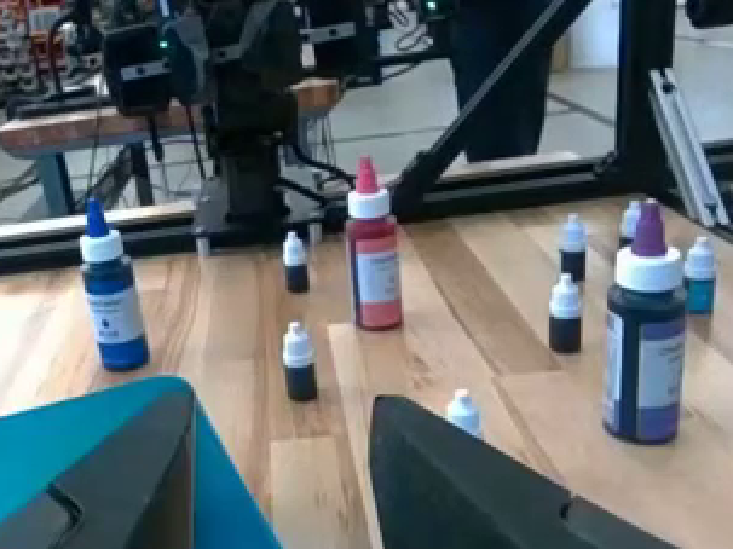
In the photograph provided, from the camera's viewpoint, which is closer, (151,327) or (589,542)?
(589,542)

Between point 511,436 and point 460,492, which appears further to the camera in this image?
point 511,436

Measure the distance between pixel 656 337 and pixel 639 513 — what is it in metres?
0.08

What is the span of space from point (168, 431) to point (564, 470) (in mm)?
353

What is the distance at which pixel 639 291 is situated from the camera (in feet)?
1.30

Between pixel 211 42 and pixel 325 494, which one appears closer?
pixel 325 494

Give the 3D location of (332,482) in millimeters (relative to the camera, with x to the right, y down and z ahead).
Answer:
(-19, 108, 408)

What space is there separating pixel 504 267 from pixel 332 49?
22.8 cm

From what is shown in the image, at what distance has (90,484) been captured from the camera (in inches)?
2.80

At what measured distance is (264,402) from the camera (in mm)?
490

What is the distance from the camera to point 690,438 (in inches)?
16.93

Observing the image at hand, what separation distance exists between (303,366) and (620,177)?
0.48m

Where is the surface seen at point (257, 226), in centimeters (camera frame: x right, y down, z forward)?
(-10.8, -4.7, 75.9)

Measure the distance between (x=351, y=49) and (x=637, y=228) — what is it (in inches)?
10.99

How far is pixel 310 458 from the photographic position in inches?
16.93

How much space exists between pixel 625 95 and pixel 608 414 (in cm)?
46.9

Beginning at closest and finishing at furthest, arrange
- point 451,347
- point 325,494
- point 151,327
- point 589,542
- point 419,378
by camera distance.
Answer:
1. point 589,542
2. point 325,494
3. point 419,378
4. point 451,347
5. point 151,327

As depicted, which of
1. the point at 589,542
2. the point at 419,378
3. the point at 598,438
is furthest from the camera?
the point at 419,378

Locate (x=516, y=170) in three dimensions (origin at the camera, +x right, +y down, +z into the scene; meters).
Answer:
(0.155, -0.110, 0.883)

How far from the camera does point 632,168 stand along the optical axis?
0.83 meters

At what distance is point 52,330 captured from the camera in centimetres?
62.0

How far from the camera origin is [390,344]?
0.55 m

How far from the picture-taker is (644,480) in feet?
1.32
